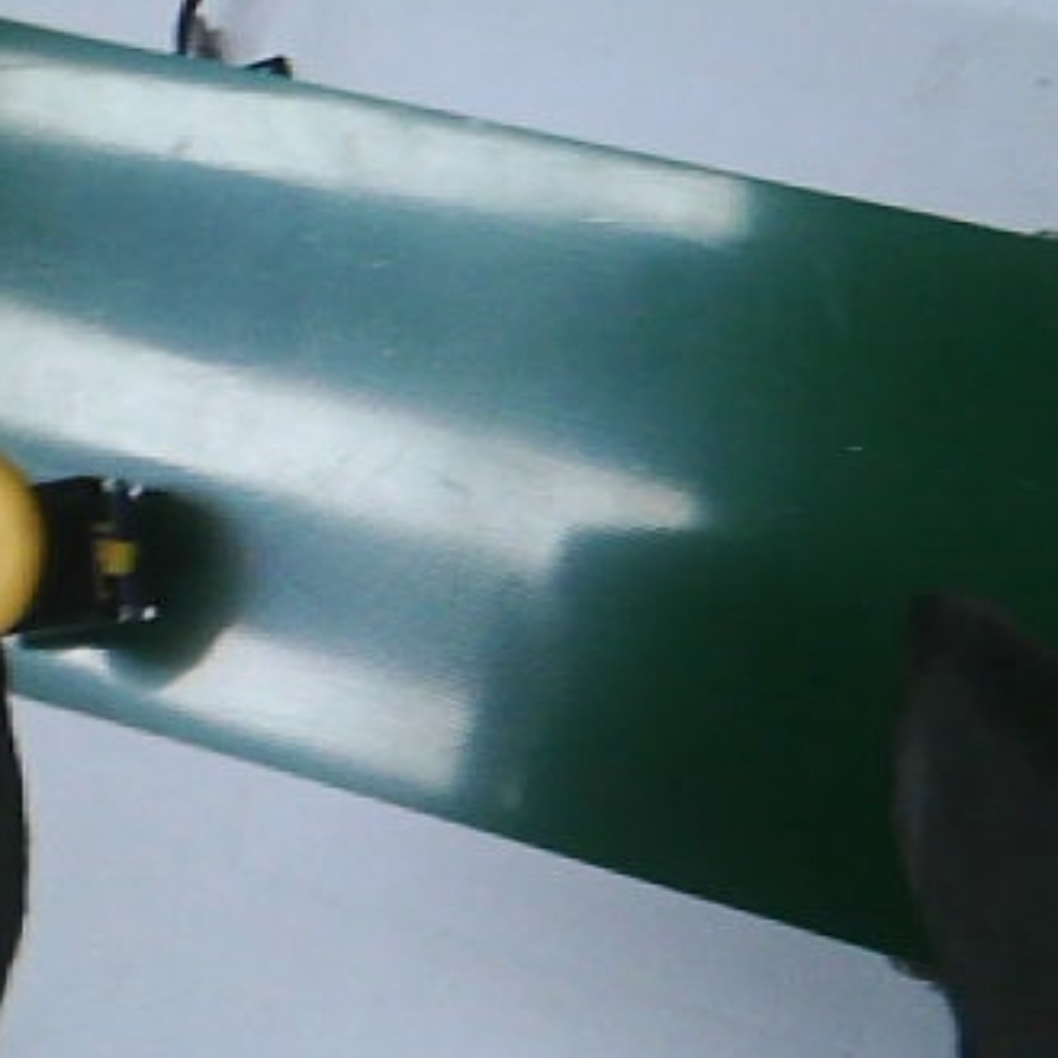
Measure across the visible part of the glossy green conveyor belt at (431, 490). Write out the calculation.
True size ≈ 14.0 cm
Edge pixels: (369, 789), (507, 134)
Apparent size = sqrt((507 - 369)^2 + (789 - 134)^2) = 669 px
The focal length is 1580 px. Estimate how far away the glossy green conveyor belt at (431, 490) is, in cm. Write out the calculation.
Depth = focal length * true size / apparent size = 1580 * 14.0 / 669 = 33.1 cm
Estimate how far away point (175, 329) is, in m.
0.346
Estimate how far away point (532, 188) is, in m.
0.340
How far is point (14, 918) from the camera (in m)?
0.109
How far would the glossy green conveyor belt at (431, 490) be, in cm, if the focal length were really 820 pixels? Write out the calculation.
Depth = focal length * true size / apparent size = 820 * 14.0 / 669 = 17.2 cm
